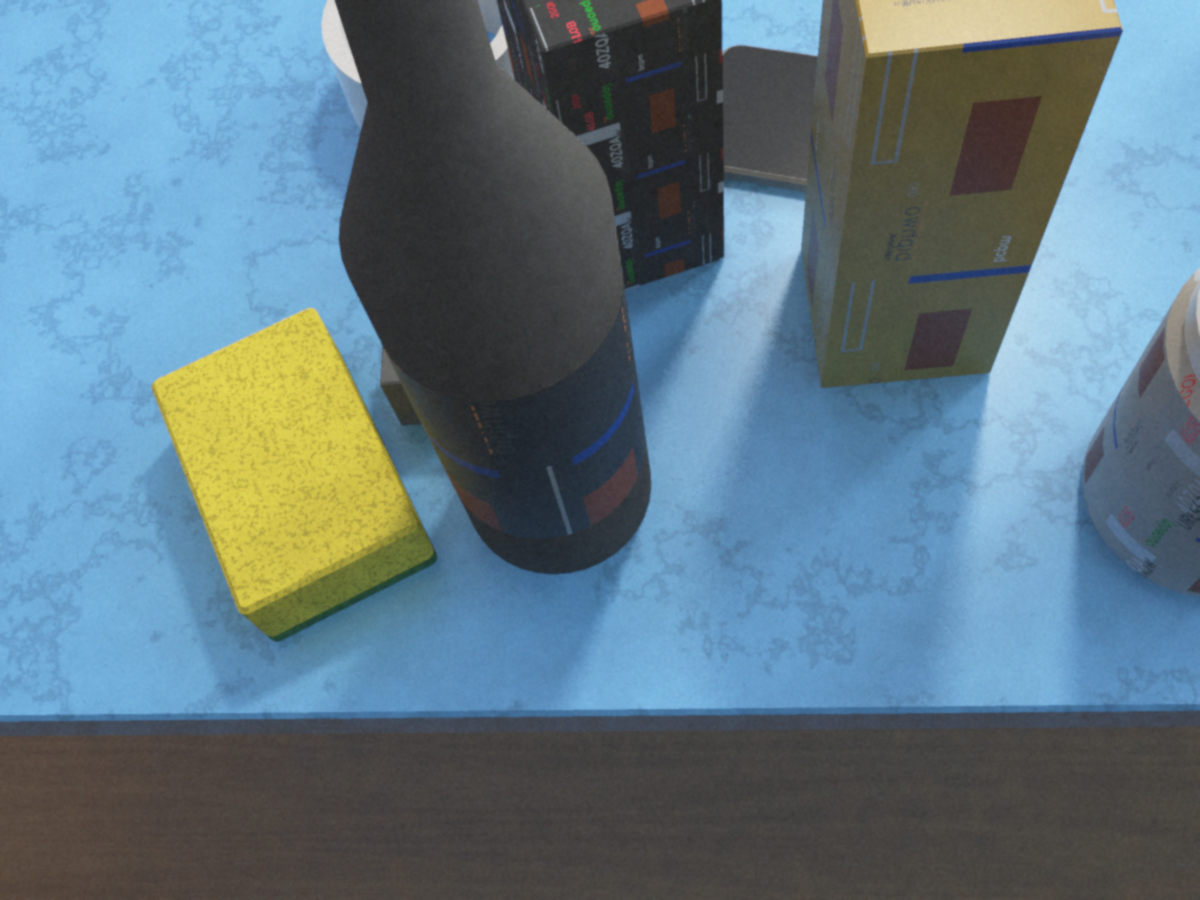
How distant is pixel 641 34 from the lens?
417 mm

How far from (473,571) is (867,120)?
235 mm

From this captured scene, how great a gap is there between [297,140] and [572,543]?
263mm

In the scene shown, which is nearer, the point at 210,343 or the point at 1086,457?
the point at 1086,457

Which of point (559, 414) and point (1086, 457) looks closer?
point (559, 414)

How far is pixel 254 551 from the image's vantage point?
47.2 centimetres

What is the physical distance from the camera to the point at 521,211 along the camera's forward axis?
1.023 ft

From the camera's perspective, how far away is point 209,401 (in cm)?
50.2

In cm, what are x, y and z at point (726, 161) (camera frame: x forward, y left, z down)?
(56.5, -5.7, -12.9)

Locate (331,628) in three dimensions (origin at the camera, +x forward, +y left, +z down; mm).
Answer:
(498, 106, 70)

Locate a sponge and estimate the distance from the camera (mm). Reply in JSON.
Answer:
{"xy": [291, 476], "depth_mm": 484}

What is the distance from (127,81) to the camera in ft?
2.066

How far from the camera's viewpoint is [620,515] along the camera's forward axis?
474 millimetres

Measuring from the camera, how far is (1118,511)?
456 millimetres

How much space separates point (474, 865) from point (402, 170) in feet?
3.110

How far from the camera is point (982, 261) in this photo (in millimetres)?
441

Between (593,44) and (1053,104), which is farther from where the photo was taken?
(593,44)

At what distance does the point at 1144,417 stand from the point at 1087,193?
0.171 meters
